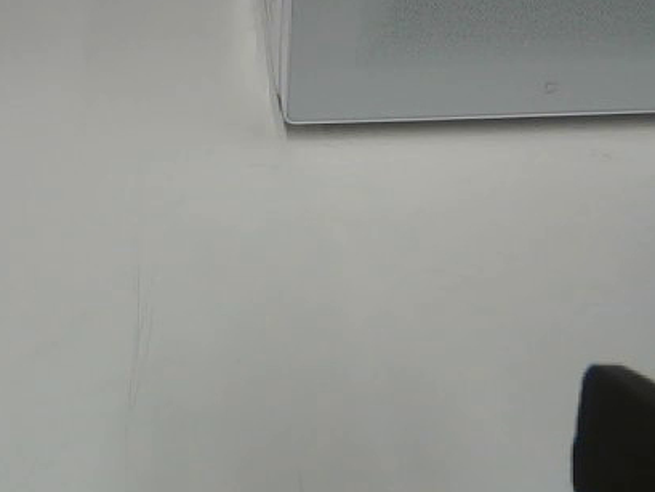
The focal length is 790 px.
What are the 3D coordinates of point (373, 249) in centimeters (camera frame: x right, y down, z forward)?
(2.8, 0.2, 49.0)

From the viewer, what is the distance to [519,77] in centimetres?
53.4

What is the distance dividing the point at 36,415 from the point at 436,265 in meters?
0.24

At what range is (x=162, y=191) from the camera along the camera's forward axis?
511mm

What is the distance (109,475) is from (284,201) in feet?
0.68

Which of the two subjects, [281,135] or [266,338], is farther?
[281,135]

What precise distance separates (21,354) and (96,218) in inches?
4.15

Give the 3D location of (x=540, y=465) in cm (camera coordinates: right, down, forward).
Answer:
(10.5, 10.8, 40.4)

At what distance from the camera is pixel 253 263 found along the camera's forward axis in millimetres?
476

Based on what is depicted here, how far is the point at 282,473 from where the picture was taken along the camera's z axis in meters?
0.39

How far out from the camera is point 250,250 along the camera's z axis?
483 mm

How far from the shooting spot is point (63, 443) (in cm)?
39.1

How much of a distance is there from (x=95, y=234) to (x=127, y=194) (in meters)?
0.04

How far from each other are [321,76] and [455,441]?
24.1 centimetres

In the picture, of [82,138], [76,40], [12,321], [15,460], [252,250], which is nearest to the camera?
[15,460]

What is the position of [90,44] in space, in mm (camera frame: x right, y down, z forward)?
(-187, -159, 612)

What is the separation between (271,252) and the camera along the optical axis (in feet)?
1.58

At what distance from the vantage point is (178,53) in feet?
2.00

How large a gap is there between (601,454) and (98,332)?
36.0 centimetres

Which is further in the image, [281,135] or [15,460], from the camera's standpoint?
[281,135]

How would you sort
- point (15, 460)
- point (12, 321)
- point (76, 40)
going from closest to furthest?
point (15, 460), point (12, 321), point (76, 40)

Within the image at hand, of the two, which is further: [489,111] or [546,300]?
[489,111]

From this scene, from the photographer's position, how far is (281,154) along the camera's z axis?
0.54 m
